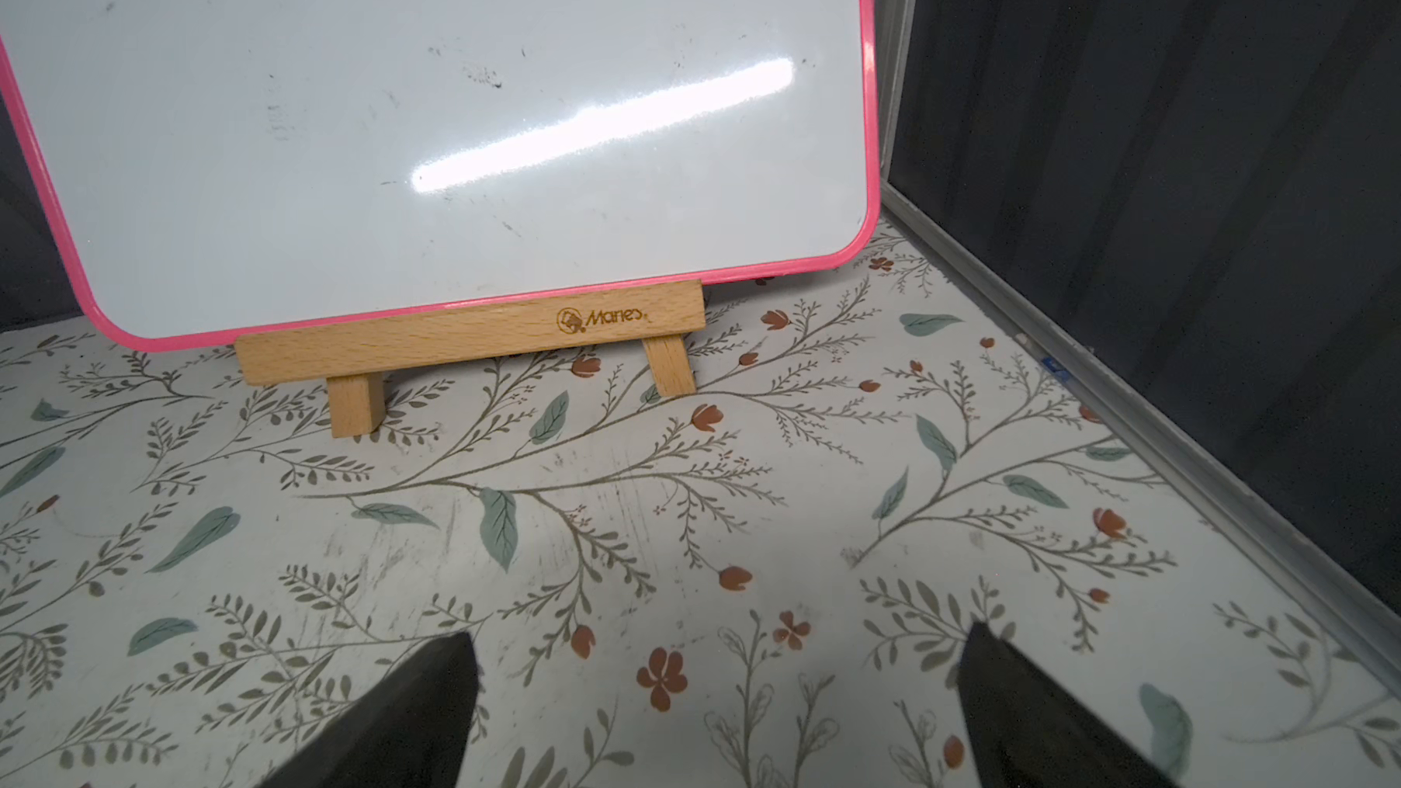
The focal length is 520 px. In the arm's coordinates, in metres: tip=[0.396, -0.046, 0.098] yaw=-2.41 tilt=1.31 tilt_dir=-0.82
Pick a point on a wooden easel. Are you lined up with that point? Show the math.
Wooden easel: pixel (450, 341)
Spot straight below the gripper: (742, 786)
Error right in the picture: about -0.121 m
Error up in the picture: about 0.135 m
Picture right, in the arm's axes = (cos(yaw), sin(yaw)) = (cos(-2.41), sin(-2.41)) = (-0.744, -0.668)
Picture up, in the arm's axes = (-sin(yaw), cos(yaw)) = (0.668, -0.744)
Move = error right * picture right + error up * picture up = -0.121 * (-0.744, -0.668) + 0.135 * (0.668, -0.744) = (0.180, -0.020) m
New position = tip + move = (0.396, -0.046) + (0.180, -0.020) = (0.576, -0.066) m
Length of the move = sqrt(0.180^2 + (-0.020)^2) = 0.181 m
Lined up (within 0.02 m)? 0.181 >= 0.02, so no
